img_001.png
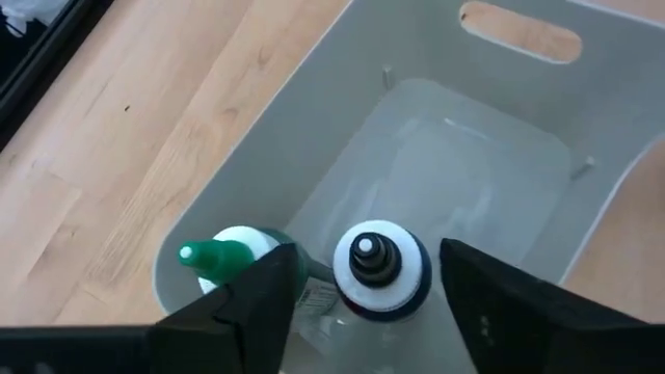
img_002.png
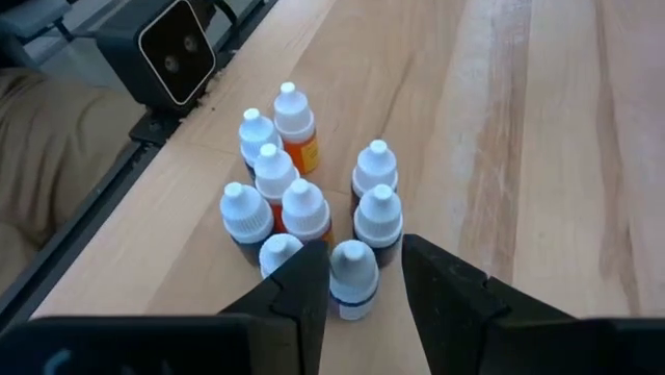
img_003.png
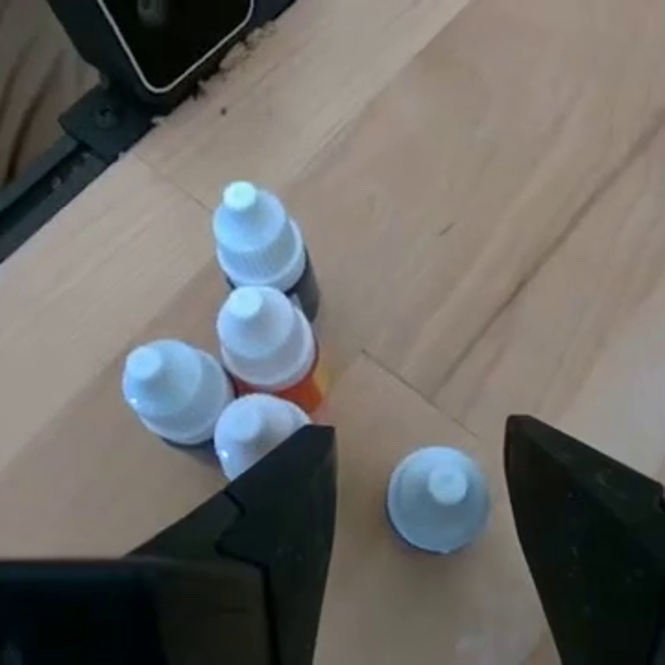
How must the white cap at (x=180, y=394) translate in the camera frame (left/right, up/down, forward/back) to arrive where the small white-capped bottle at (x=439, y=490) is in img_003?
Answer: right 4.3 centimetres / down 1.4 centimetres / back 1.1 centimetres
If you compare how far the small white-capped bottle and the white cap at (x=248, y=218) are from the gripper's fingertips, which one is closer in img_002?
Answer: the small white-capped bottle
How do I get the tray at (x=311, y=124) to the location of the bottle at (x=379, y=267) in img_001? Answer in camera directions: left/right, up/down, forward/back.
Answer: right 2.7 centimetres / down 5.9 centimetres / back 7.7 centimetres
